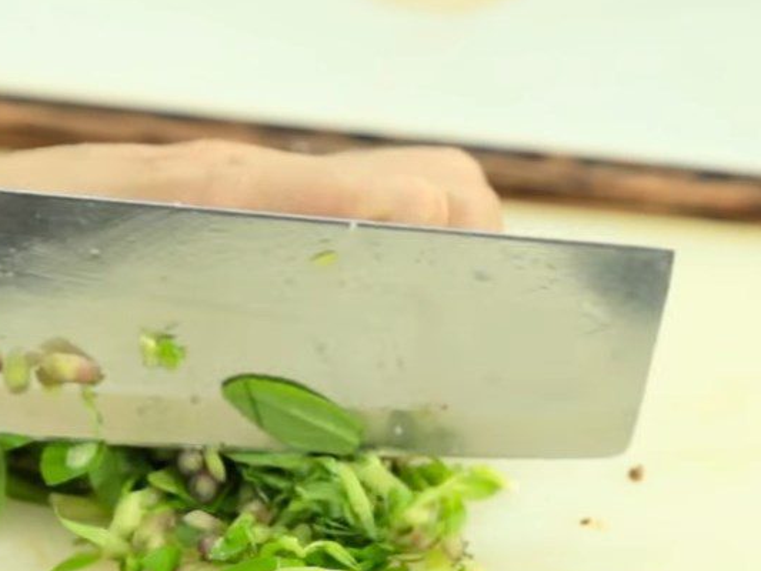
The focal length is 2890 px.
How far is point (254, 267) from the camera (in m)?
0.496
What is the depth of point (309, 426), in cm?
50.5
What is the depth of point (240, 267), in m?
0.496
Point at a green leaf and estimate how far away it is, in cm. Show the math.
Location: (294, 414)
Edge pixels: (223, 384), (360, 443)
Apparent span = √((360 − 223)² + (443 − 384)²) = 149 px
Actual span ≈ 2.6 cm
Depth = focal length × actual span ÷ apparent span = 2890 × 2.6 ÷ 149 = 50.4 cm
